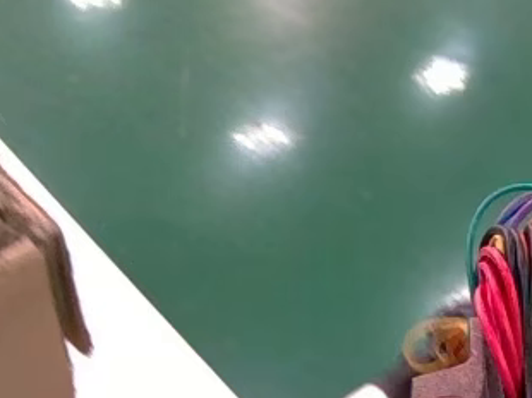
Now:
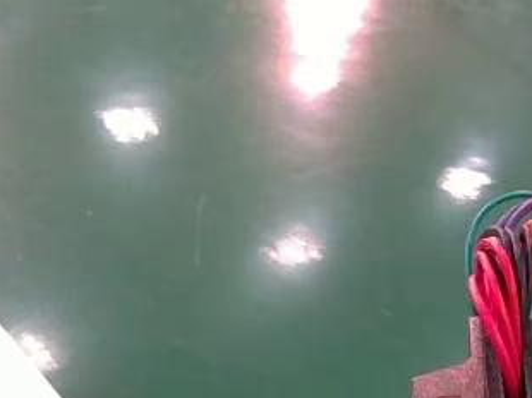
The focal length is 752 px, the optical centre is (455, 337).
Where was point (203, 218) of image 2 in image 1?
[187, 92]
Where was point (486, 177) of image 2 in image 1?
[468, 70]
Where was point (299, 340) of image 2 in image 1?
[283, 218]
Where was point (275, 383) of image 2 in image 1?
[260, 258]
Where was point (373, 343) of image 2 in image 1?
[355, 226]
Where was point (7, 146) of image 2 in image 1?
out of view
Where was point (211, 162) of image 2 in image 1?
[194, 34]
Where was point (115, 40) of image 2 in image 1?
out of view
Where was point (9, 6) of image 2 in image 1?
out of view
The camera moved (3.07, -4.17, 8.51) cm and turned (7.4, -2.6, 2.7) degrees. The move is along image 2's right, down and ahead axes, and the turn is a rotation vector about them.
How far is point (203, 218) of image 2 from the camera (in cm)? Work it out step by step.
Match in image 1: (187, 92)
Lens distortion: small
With the camera's turn undone = (187, 92) rotated by (-7.4, 2.6, -2.7) degrees = (224, 210)
Disparity in x = 224 - 203 = 21 px
Pixels from centre = 224 - 455 = -231 px
Depth = (focal length * move right - pixels from centre * move ahead) / disparity = (752 * 3.07 - (-231) * 8.51) / 21 = (2308.64 - (-1965.81)) / 21 = 4274.45 / 21 = 203.5 cm
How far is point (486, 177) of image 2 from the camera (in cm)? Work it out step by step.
Match in image 1: (468, 70)
Lens distortion: small
With the camera's turn undone = (468, 70) rotated by (-7.4, 2.6, -2.7) degrees = (491, 174)
Disparity in x = 491 - 486 = 5 px, too small to triangulate
Estimated depth: about 260.2 cm
